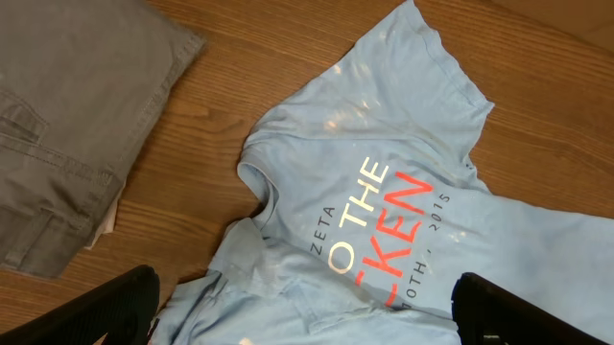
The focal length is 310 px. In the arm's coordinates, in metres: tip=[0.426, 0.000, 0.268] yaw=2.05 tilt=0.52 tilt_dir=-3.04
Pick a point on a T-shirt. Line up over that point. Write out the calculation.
T-shirt: pixel (357, 169)
Going straight down, the gripper lands at: (259, 207)
Error right in the image ≈ 0.117 m
Error up in the image ≈ 0.046 m
Image right, in the arm's axes = (cos(yaw), sin(yaw)) = (cos(2.05), sin(2.05)) = (-0.461, 0.887)
Image up, in the arm's axes = (-sin(yaw), cos(yaw)) = (-0.887, -0.461)
Move = error right · image right + error up · image up = 0.117 · (-0.461, 0.887) + 0.046 · (-0.887, -0.461) = (-0.095, 0.083) m
New position = tip + move = (0.426, 0.000) + (-0.095, 0.083) = (0.331, 0.083) m
Length of the move = √((-0.095)² + 0.083²) = 0.126 m
Lined up before moving (within 0.02 m)? 0.126 ≥ 0.02, so no
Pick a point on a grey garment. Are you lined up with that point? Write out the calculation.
Grey garment: pixel (97, 56)
Going straight down, the gripper lands at: (259, 207)
Error right in the image ≈ -0.143 m
Error up in the image ≈ 0.137 m
Image right, in the arm's axes = (cos(yaw), sin(yaw)) = (cos(2.05), sin(2.05)) = (-0.461, 0.887)
Image up, in the arm's axes = (-sin(yaw), cos(yaw)) = (-0.887, -0.461)
Move = error right · image right + error up · image up = -0.143 · (-0.461, 0.887) + 0.137 · (-0.887, -0.461) = (-0.056, -0.190) m
New position = tip + move = (0.426, 0.000) + (-0.056, -0.190) = (0.370, -0.190) m
Length of the move = √((-0.056)² + (-0.190)²) = 0.198 m
Lined up (within 0.02 m)? 0.198 ≥ 0.02, so no
